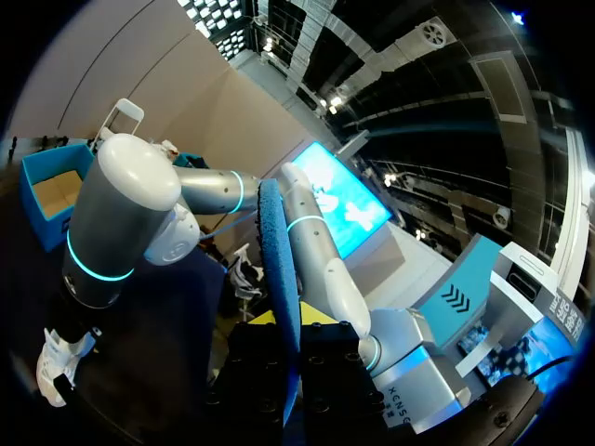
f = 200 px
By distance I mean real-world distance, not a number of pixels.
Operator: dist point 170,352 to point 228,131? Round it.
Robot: roughly 2.3 m
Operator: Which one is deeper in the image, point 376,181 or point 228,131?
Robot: point 376,181
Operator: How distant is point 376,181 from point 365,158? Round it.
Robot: roughly 1.3 m
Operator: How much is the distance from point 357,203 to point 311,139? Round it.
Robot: roughly 0.9 m
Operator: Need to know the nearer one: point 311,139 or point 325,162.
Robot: point 325,162
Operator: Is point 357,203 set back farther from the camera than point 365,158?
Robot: no
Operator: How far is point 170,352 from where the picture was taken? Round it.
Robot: roughly 0.4 m
